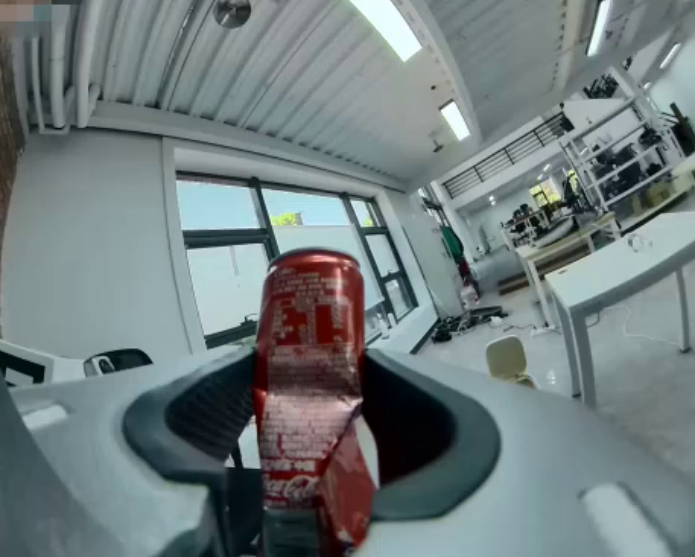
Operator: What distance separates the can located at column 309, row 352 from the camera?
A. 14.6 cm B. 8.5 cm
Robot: B
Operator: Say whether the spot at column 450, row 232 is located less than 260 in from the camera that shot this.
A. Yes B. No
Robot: A
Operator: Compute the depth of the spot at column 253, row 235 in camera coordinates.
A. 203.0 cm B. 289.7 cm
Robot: A
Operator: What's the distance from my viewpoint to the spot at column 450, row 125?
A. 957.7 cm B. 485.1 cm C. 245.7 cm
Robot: C
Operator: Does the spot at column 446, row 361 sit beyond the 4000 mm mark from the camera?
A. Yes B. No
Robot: B
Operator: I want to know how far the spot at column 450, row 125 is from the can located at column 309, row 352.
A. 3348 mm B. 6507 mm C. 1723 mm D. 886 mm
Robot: A
